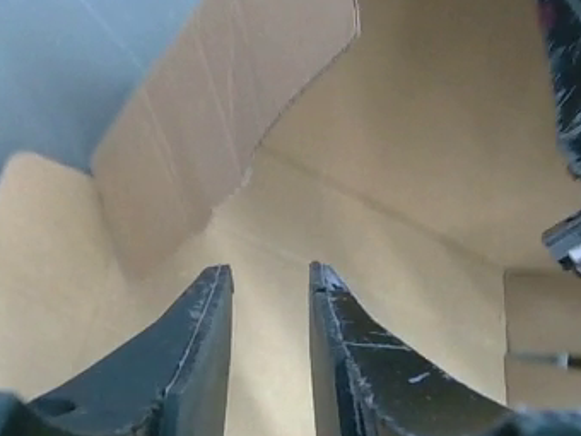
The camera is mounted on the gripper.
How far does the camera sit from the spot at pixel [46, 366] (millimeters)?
255 millimeters.
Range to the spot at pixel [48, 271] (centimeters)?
26.8 centimeters.
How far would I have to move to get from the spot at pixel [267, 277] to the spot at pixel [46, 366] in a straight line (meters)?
0.114 meters.
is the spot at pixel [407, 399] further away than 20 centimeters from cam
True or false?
False.
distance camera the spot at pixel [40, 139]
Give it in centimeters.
28.7 centimeters.
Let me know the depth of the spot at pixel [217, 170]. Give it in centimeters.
21.9 centimeters.
